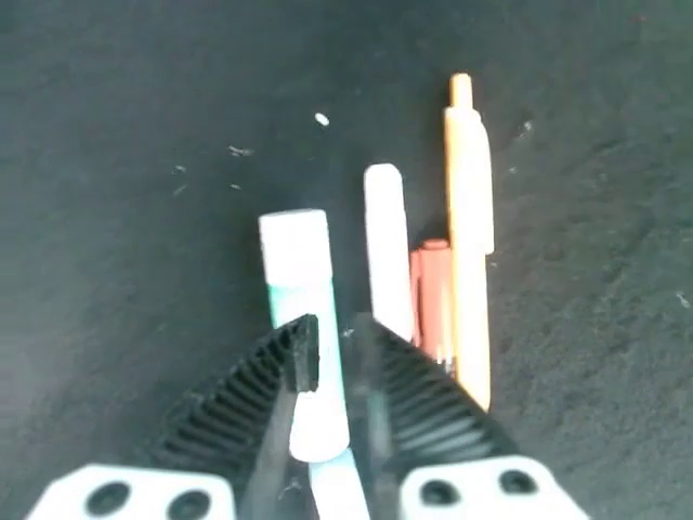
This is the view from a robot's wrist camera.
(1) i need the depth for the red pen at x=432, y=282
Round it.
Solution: approx. 17 centimetres
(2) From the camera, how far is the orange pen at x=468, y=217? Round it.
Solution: approx. 17 centimetres
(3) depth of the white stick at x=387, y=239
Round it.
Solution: approx. 17 centimetres
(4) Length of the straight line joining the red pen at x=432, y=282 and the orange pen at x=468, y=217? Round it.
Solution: approx. 3 centimetres
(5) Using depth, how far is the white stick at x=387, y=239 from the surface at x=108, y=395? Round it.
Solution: approx. 11 centimetres
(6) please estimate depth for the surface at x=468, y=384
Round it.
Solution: approx. 18 centimetres
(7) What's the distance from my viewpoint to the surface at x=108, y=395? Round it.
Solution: approx. 17 centimetres
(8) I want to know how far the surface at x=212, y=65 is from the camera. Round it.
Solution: approx. 16 centimetres
